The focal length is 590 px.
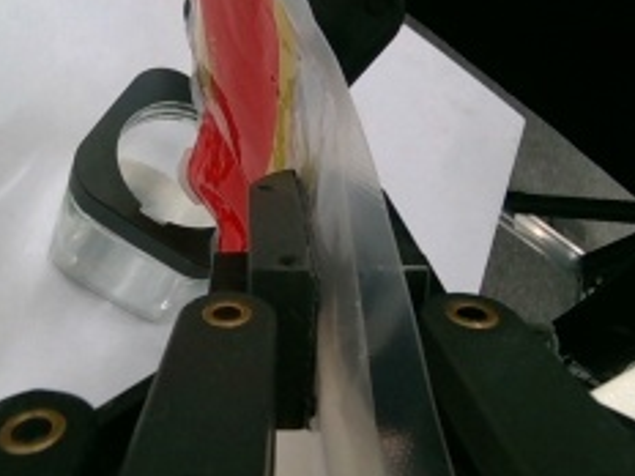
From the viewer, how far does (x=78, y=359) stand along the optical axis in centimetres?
25.4

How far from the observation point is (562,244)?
57.89 inches

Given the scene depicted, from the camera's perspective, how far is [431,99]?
44.2 cm

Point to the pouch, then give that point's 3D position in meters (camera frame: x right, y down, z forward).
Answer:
(239, 91), at (-0.019, -0.036, 0.141)

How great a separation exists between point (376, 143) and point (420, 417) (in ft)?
1.109

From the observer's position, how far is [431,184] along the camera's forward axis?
408mm

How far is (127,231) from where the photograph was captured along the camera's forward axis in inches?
8.25

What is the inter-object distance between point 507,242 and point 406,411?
1402mm

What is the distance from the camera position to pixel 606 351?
51.0 cm

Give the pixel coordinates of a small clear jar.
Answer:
(130, 236)

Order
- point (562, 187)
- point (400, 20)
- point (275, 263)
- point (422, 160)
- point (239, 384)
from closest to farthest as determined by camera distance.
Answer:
1. point (239, 384)
2. point (275, 263)
3. point (400, 20)
4. point (422, 160)
5. point (562, 187)

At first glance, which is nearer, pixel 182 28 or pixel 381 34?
pixel 381 34

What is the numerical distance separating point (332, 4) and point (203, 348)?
169mm

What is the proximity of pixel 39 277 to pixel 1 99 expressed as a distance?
97 millimetres

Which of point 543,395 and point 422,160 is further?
point 422,160

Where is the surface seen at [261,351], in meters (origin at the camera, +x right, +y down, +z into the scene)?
(-0.007, 0.013, 0.070)

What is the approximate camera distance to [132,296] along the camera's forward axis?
0.259m

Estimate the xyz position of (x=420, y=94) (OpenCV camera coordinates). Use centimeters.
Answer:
(7.4, -10.5, 43.8)

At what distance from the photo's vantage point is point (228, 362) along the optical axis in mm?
67
